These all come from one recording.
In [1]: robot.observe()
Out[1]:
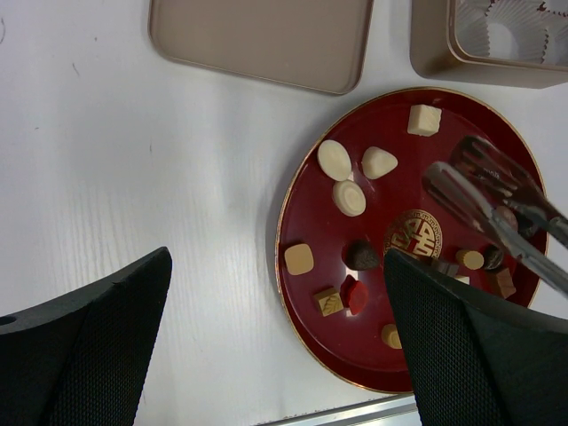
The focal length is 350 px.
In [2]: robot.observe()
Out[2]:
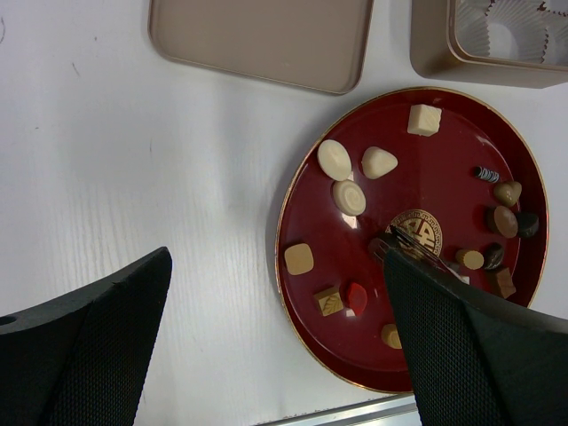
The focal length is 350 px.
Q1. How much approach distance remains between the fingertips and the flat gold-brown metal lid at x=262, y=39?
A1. roughly 228 millimetres

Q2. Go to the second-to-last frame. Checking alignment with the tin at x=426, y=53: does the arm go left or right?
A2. right

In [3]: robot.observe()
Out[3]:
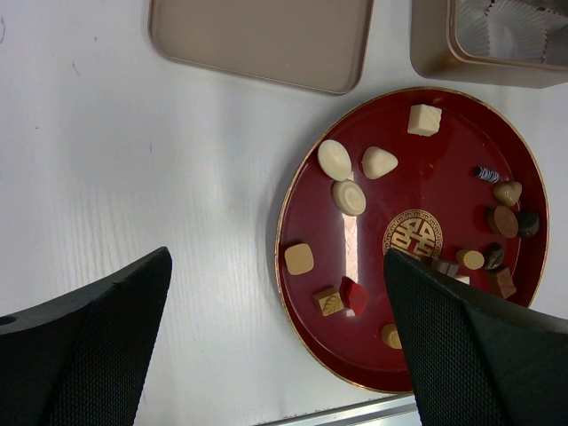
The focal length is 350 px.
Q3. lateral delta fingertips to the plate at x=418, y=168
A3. right: 139 millimetres

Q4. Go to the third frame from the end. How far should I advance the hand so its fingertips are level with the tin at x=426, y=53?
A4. roughly 233 millimetres

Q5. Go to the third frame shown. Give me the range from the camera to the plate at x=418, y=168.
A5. roughly 349 millimetres

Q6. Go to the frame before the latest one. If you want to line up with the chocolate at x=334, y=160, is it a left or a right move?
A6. right

